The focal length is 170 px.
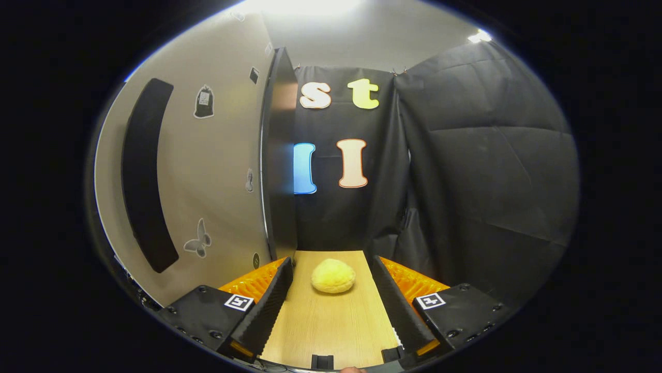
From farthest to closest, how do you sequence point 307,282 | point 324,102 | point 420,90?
point 324,102, point 420,90, point 307,282

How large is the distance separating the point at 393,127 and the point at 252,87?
88.7 cm

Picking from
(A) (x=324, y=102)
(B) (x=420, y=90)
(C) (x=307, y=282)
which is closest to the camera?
(C) (x=307, y=282)

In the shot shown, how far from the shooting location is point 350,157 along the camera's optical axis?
35.52 inches

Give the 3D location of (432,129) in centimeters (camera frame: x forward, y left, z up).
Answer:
(62.6, -47.9, 32.5)

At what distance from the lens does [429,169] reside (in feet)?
2.242

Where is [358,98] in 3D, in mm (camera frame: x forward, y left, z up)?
(885, -175, 663)

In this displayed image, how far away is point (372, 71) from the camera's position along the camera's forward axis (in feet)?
2.922

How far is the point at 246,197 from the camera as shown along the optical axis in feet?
0.894

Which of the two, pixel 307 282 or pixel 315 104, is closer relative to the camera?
pixel 307 282

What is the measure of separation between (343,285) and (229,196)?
465 millimetres

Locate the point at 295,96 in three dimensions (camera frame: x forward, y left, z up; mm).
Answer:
(581, 151, 452)

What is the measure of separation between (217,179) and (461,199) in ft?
2.394

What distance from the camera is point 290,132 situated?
1.843ft

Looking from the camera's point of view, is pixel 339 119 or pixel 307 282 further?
pixel 339 119

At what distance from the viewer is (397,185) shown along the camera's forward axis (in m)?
0.881

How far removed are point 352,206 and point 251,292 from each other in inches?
34.03

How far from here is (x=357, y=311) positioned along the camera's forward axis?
1.207 ft

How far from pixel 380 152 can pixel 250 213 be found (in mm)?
835

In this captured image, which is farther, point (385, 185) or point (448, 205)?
point (385, 185)

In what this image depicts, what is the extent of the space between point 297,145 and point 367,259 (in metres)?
0.868

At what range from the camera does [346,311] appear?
370 mm

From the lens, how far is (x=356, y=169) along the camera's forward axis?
911mm
